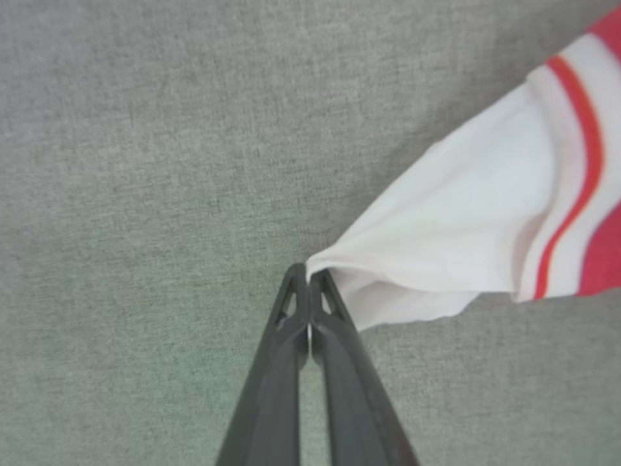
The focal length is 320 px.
<question>How far is point (555, 437) to point (176, 165) (mm)? Return JSON.</question>
<answer>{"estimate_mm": 180}</answer>
<question>How far is point (345, 179) to point (98, 334) (mm)? Return JSON.</question>
<answer>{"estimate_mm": 111}</answer>
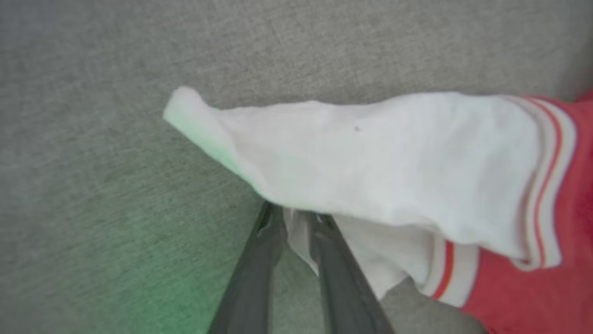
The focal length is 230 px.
<question>How far is point (161, 64) to point (74, 57) (mm)? Return JSON.</question>
<answer>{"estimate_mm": 31}</answer>
<question>How far is point (388, 11) to point (134, 51) (mm)? Return JSON.</question>
<answer>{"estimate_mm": 104}</answer>
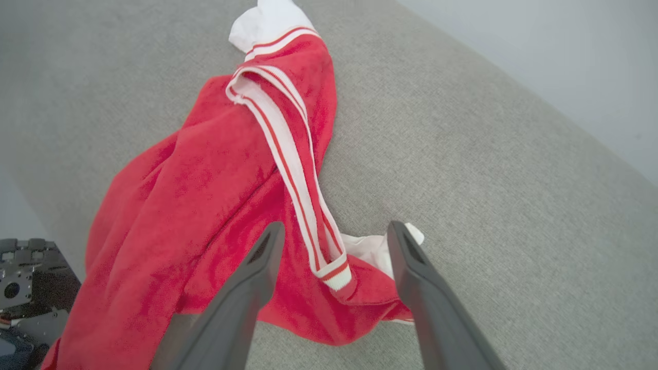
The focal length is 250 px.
<question>How far is point (417, 49) to point (419, 74) (mm)? Return JSON.</question>
<answer>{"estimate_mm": 48}</answer>
<question>How far is point (197, 262) to point (421, 158) (mm)? Return JSON.</question>
<answer>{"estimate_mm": 212}</answer>
